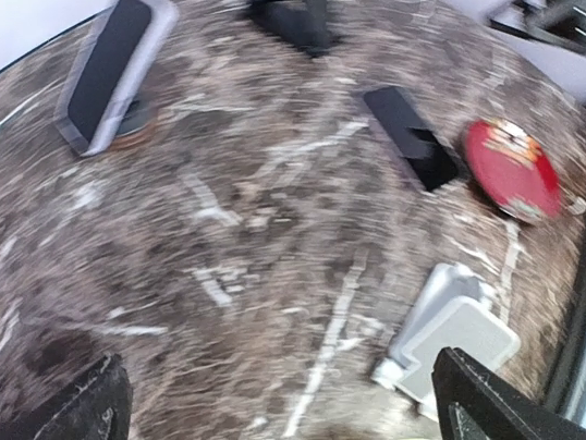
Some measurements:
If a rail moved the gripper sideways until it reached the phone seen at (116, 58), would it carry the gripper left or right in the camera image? left
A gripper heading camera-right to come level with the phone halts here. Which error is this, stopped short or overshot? overshot
